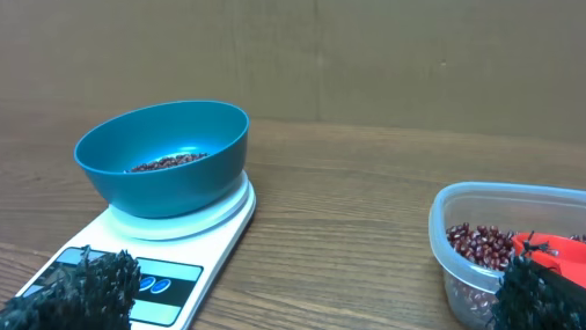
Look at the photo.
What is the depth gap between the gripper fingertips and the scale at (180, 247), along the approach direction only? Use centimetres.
Approx. 19.7 cm

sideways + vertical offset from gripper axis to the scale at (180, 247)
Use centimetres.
13.1 cm left, 16.3 cm down

